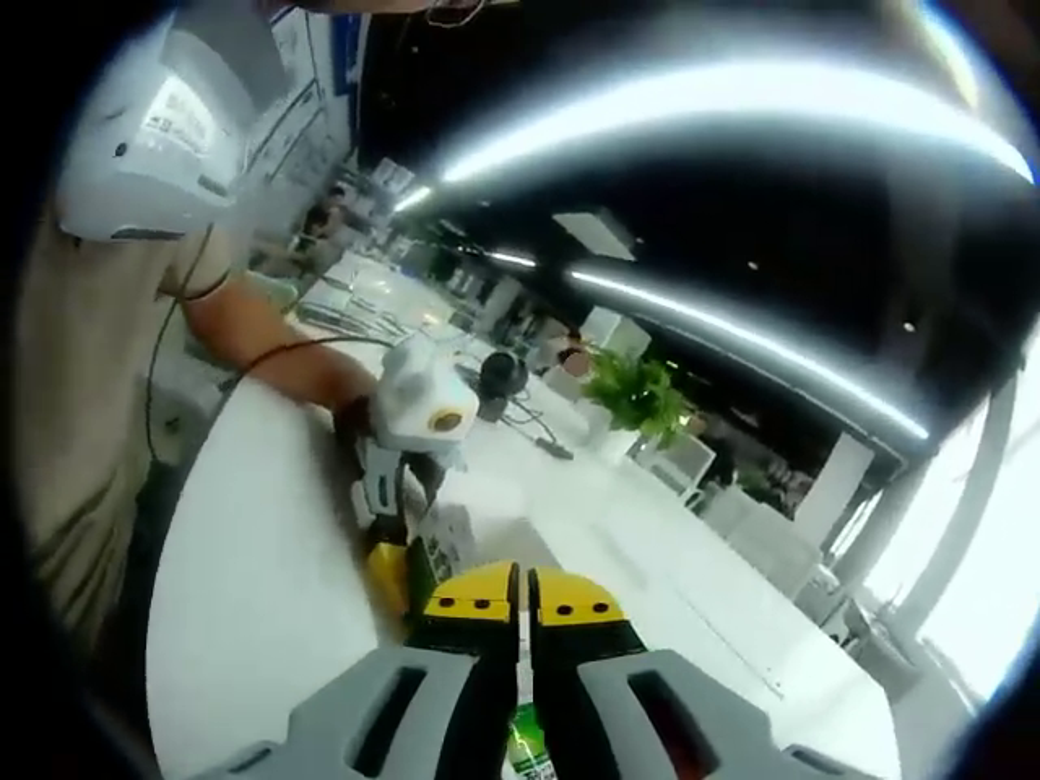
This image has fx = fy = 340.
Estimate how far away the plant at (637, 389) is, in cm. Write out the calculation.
Physical span ≈ 19.7 cm
Endpoints: (625, 429), (647, 361)
Apparent span = √((647 − 625)² + (429 − 361)²) = 71 px
Depth = focal length × physical span / apparent span = 340 × 19.7 / 71 = 94.3 cm
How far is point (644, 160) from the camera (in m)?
2.200
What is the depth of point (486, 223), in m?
4.849
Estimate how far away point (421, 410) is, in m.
0.239
